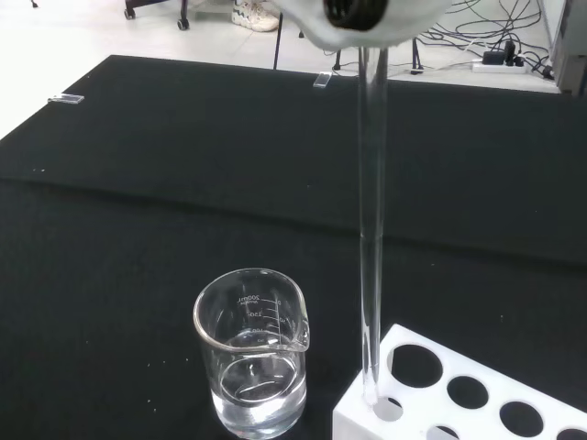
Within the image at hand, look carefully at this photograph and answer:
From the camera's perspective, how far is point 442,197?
0.58 metres

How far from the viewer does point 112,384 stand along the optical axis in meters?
0.42

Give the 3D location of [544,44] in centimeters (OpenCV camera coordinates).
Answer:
(116.5, -83.1, 265.8)

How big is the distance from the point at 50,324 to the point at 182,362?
0.397 ft

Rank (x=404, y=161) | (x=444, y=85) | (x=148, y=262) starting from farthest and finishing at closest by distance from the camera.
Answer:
(x=444, y=85)
(x=404, y=161)
(x=148, y=262)

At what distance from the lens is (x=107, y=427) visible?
1.278 ft

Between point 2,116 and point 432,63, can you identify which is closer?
point 2,116

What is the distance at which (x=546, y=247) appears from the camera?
51.5 centimetres

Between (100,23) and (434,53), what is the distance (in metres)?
1.80

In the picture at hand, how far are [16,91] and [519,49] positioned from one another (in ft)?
7.42

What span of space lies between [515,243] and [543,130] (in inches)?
8.55

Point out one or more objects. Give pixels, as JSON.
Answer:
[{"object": "glass rod", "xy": [371, 229]}, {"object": "beaker", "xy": [252, 347]}]

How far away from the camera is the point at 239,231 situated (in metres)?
0.55

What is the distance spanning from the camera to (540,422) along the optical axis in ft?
0.94

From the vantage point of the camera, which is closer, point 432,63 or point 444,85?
point 444,85

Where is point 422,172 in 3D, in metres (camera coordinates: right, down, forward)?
(0.138, -0.053, 0.613)

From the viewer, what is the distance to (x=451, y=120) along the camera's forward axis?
2.282 feet

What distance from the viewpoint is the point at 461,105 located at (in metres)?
0.72
